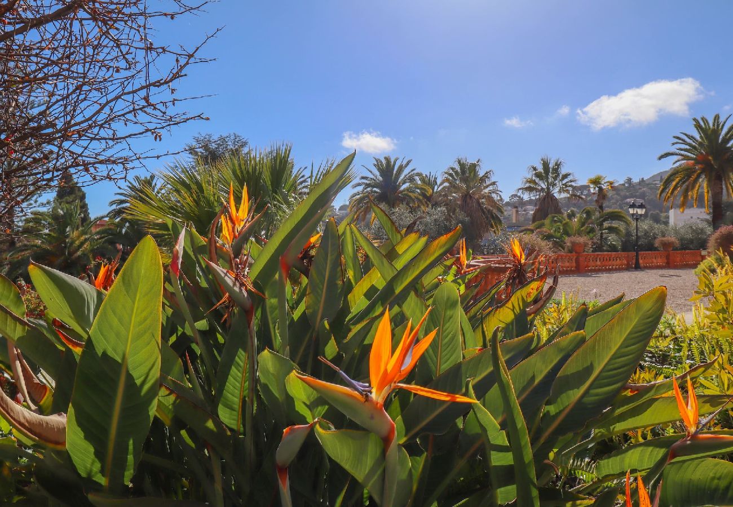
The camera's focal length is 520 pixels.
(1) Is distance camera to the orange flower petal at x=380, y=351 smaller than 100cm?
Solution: yes
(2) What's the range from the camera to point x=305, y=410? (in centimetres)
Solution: 75.3cm
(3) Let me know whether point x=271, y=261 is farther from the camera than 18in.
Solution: yes
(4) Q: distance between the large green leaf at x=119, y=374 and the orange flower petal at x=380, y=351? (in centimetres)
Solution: 36.9cm
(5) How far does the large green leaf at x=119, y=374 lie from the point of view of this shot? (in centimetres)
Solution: 73.0cm
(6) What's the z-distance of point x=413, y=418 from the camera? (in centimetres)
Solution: 74.9cm
